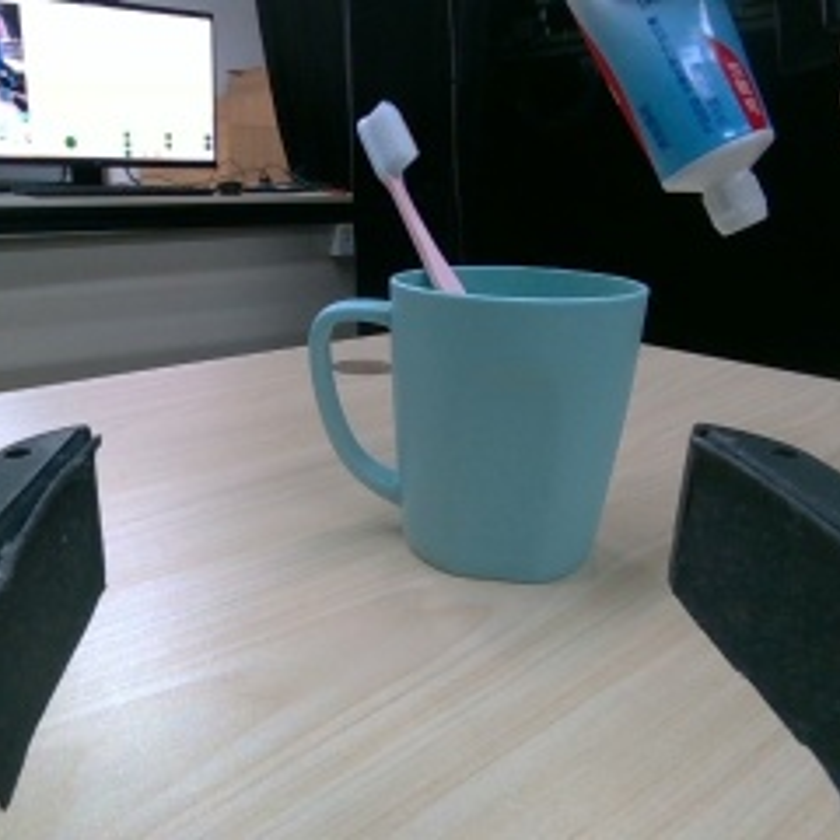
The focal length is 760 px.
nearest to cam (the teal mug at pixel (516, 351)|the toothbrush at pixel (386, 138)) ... teal mug
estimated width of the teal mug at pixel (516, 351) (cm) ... 10.8
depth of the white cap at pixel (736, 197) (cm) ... 25.9
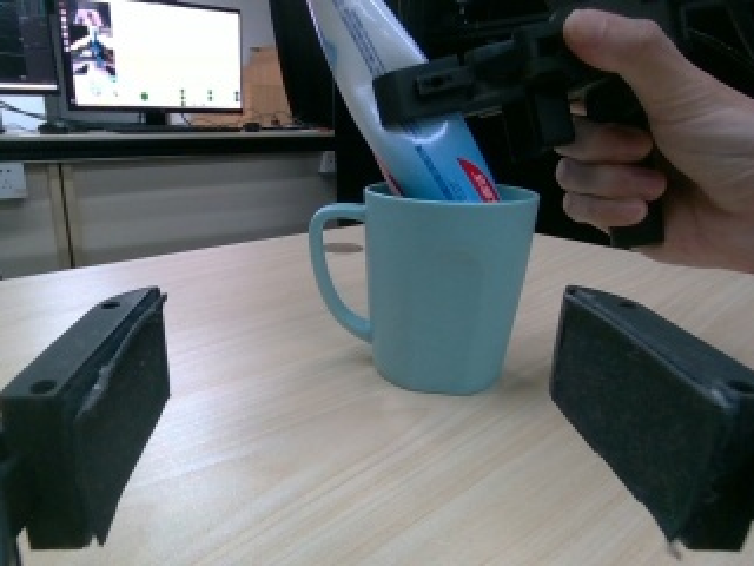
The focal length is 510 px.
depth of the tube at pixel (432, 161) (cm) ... 23.8
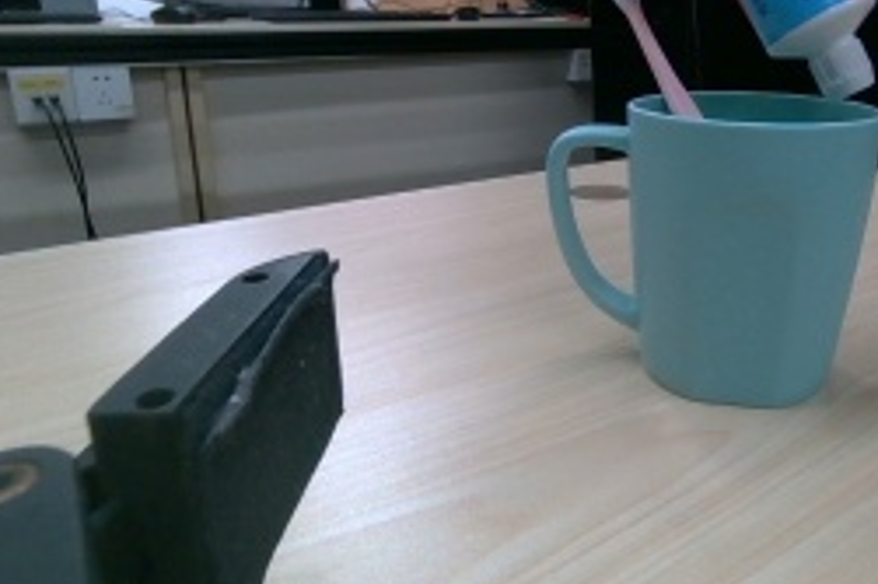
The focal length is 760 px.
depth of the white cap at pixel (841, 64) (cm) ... 24.6
